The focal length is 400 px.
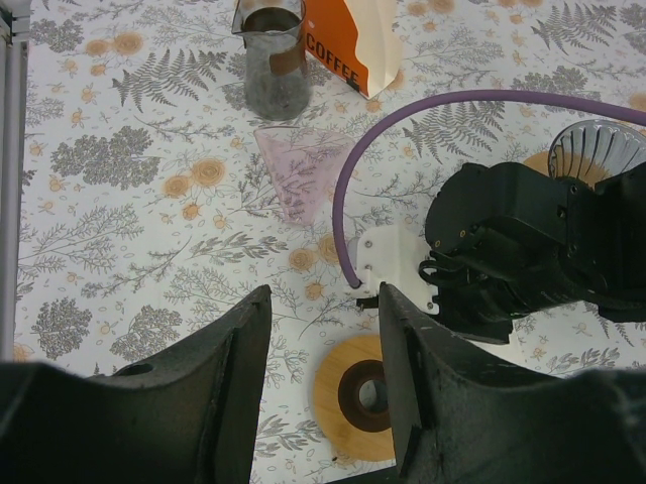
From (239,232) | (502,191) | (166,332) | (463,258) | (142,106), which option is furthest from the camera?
(142,106)

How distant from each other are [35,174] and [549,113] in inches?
26.29

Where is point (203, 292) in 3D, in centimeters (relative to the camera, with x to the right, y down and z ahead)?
(-13.7, 5.4, 43.2)

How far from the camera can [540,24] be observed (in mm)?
600

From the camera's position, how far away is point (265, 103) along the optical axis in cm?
49.1

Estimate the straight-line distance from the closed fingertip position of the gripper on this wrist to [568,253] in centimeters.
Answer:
14.6

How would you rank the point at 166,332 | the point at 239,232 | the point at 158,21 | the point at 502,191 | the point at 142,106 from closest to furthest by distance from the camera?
1. the point at 502,191
2. the point at 166,332
3. the point at 239,232
4. the point at 142,106
5. the point at 158,21

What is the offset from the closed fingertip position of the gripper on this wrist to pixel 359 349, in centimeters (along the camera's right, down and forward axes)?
(3.4, 9.0, 26.1)

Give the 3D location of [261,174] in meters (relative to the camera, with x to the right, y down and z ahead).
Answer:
(-0.082, -0.084, 0.485)

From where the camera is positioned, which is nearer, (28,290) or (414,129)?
(28,290)

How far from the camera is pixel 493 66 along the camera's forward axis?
0.56 meters

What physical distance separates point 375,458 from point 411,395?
1.099 feet

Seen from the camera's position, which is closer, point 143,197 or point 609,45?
point 143,197

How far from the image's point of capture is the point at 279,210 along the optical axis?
0.47 meters

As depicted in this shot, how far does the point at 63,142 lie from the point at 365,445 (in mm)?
497

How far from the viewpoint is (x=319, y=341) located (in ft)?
1.38

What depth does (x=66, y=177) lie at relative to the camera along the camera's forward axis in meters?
0.47

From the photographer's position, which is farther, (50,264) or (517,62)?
(517,62)

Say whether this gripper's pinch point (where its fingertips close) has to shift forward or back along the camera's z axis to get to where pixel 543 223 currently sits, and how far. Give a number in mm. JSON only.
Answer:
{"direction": "forward", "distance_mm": 60}

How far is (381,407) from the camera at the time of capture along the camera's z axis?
1.296ft

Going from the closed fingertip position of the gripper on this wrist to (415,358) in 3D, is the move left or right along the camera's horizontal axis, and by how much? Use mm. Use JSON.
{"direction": "right", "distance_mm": 22}

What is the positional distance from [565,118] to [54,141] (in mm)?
672

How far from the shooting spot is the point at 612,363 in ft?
1.41

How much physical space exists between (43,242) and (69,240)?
2.7cm

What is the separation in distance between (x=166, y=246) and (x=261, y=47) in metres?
0.24

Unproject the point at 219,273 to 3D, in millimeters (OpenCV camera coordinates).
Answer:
(-122, 34, 440)

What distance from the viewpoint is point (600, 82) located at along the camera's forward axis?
567 millimetres
